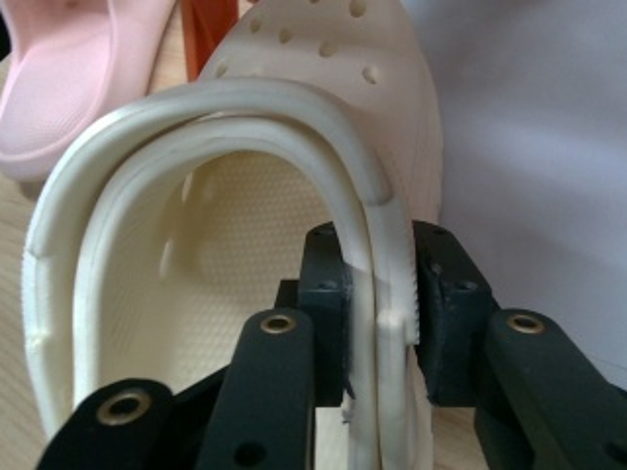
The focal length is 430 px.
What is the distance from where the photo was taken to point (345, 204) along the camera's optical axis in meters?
0.08

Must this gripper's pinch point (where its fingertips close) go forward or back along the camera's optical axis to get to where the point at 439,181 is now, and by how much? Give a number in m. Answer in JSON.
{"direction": "forward", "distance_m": 0.066}

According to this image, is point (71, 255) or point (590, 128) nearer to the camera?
point (71, 255)

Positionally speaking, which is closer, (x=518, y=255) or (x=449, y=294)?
(x=449, y=294)

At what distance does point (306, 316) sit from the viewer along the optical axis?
0.246ft

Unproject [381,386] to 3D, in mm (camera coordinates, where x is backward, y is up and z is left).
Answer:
(-79, -29, -13)

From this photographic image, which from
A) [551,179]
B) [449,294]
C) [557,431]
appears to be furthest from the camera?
[551,179]

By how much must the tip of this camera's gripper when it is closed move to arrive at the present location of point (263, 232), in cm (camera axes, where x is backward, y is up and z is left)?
(-6.4, 0.8, 3.6)

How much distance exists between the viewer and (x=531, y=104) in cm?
18.7

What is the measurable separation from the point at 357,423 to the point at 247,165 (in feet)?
0.39

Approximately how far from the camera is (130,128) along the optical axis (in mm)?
88

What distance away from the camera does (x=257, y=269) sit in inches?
6.91

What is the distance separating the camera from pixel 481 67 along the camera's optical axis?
206 mm

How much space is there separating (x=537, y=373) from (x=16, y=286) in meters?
0.26

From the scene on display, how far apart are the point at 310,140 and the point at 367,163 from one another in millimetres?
12

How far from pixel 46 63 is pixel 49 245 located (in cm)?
25.3

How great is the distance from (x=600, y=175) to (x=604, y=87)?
0.05m

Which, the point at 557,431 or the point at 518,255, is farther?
the point at 518,255

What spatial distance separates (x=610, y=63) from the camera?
0.18m

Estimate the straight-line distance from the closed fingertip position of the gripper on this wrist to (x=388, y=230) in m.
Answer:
0.03

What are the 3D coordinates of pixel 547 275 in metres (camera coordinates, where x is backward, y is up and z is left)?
(-0.150, -0.015, -0.086)

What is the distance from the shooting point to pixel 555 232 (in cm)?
15.6

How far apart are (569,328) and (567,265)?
2.4cm

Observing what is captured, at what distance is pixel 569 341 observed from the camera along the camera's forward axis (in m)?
0.06

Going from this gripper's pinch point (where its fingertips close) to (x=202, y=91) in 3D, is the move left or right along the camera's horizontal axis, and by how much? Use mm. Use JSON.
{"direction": "left", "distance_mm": 38}

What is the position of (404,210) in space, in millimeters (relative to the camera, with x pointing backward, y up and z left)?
(-81, 5, -18)

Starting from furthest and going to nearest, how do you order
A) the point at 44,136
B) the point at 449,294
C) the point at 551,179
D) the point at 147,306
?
the point at 44,136
the point at 551,179
the point at 147,306
the point at 449,294
